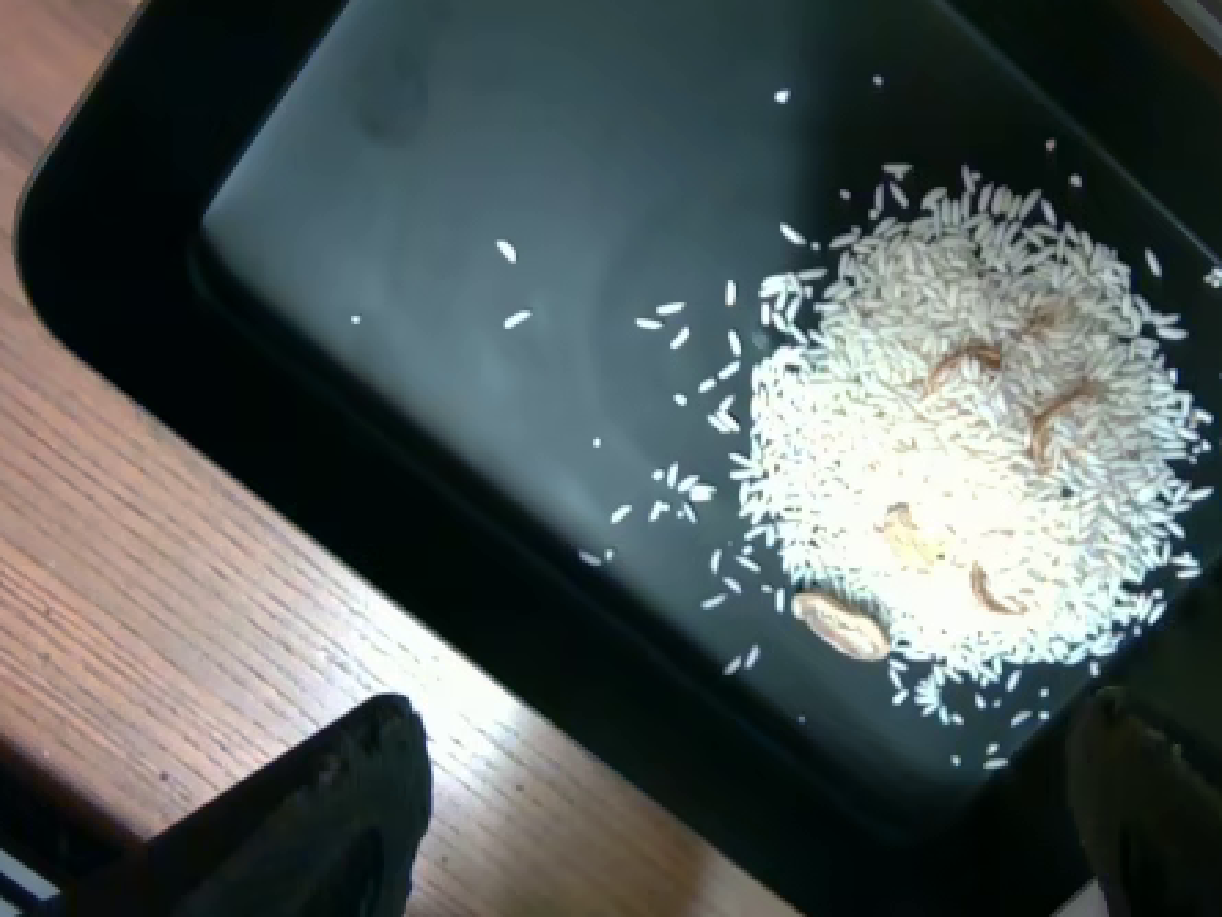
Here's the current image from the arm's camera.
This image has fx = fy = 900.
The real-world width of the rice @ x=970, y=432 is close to 12.2 centimetres.
